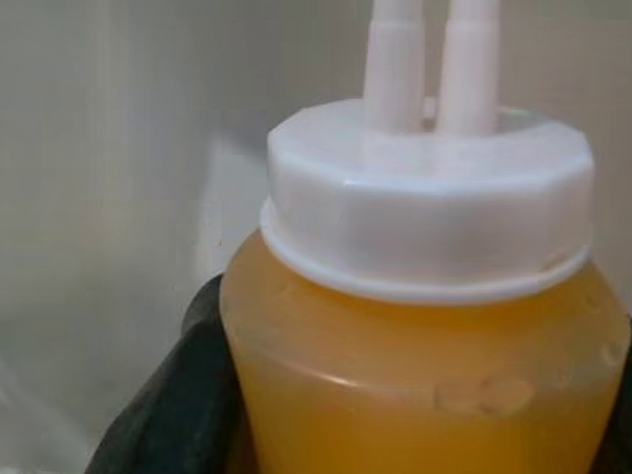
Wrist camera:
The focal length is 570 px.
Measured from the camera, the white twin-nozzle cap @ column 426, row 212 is 0.05 m away.
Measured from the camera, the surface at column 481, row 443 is 0.05 m away.
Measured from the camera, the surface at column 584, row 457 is 0.06 m away.
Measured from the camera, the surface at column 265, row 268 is 0.06 m away.
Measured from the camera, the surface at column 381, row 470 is 0.06 m away.
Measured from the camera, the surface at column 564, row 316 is 0.06 m away.
